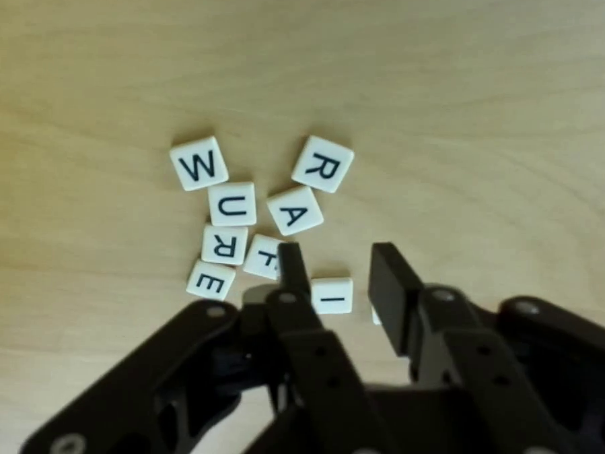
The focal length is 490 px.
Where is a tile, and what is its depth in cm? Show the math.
Pixel: (325, 159)
Edges: (300, 156), (345, 174)
Size in pixels = √((345 - 300)² + (174 - 156)²) = 48 px
True size ≈ 1.9 cm
Depth = focal length × true size / size in pixels = 490 × 1.9 / 48 = 19.4 cm
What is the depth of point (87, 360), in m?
0.255
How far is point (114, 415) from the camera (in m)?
0.087
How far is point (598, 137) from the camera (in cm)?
18.5
